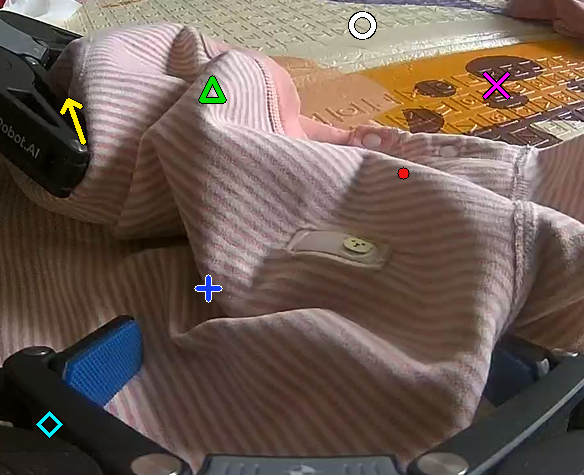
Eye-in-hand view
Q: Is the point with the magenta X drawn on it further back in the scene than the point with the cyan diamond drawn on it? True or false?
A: true
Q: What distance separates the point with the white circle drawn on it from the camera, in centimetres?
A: 39.3
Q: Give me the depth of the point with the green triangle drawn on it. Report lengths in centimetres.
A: 15.8
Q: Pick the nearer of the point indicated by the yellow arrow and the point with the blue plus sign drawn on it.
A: point with the blue plus sign drawn on it
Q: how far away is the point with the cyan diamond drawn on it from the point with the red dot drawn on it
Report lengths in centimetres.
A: 12.0
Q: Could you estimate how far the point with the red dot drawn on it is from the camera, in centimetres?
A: 14.8
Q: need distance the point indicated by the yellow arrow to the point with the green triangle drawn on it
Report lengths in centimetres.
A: 6.3
